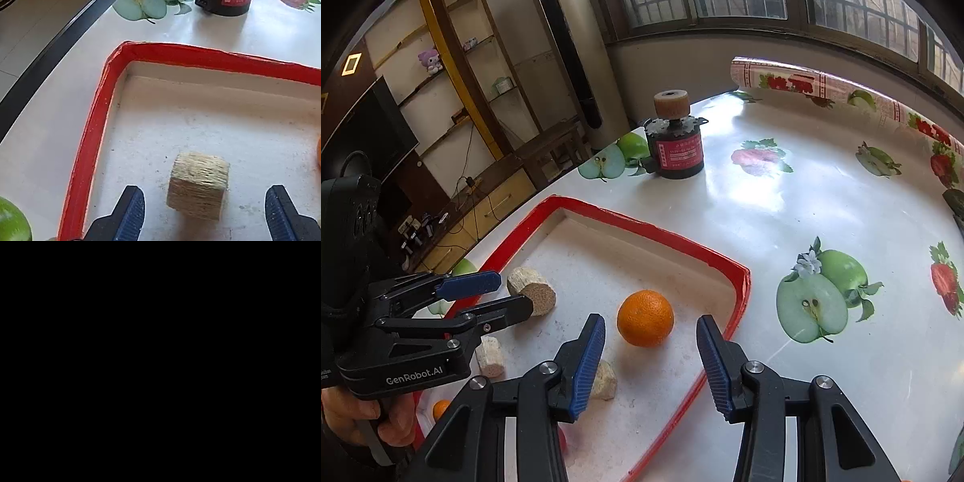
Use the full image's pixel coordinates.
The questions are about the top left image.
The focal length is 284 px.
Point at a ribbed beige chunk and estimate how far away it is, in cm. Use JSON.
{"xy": [199, 192], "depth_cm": 12.8}
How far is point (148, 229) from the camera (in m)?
0.14
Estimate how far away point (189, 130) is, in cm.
18.2
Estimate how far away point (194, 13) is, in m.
0.26
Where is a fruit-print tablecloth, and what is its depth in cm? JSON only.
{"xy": [310, 38], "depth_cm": 26.5}
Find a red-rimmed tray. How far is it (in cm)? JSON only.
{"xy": [90, 134], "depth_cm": 14.2}
